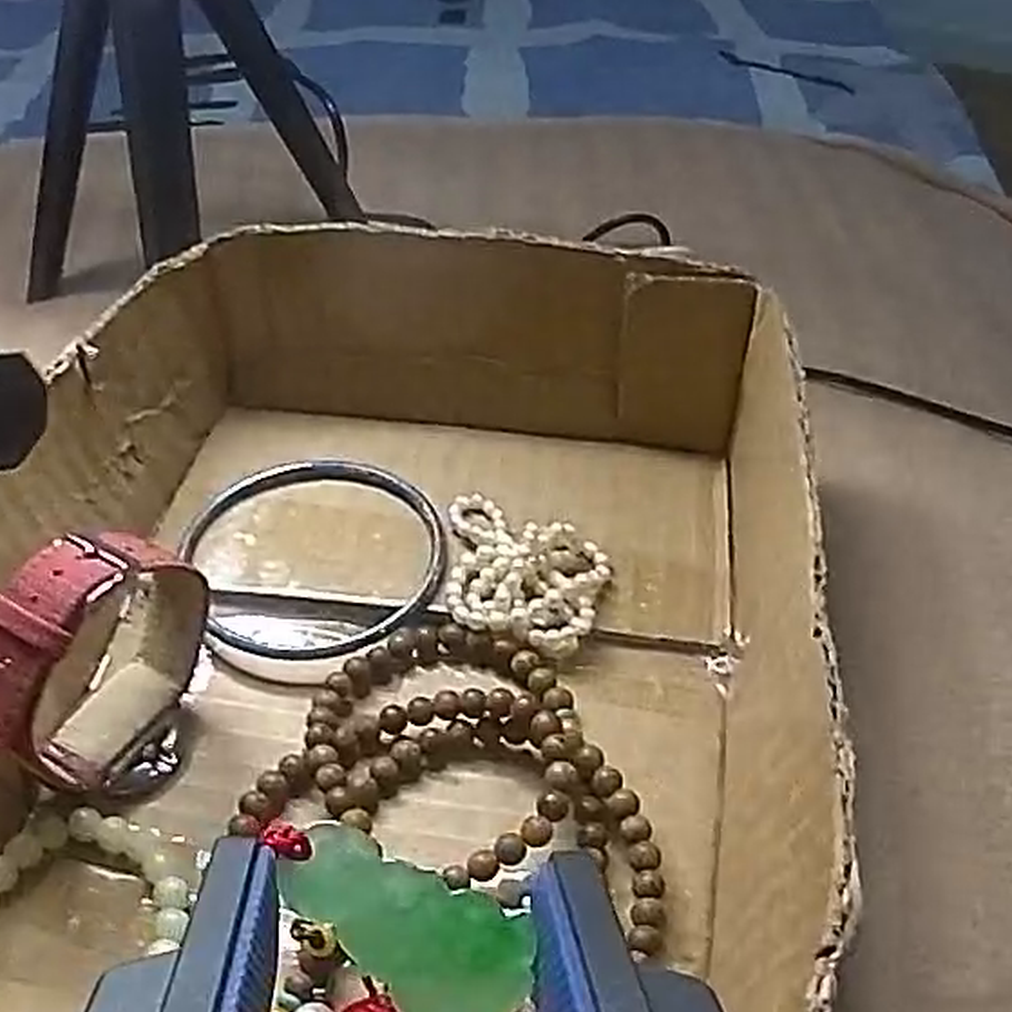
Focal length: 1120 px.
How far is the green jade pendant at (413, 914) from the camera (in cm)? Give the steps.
Actual span ~ 1.4 cm
Opposite edges: (382, 981), (435, 870)
Span in pixels = sqrt((435 - 382)**2 + (981 - 870)**2) = 123 px
Distance = focal length * actual span / span in pixels = 1120 * 1.4 / 123 = 12.7 cm
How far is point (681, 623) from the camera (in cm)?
27.0
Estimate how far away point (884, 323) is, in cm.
36.9
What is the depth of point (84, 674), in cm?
24.8
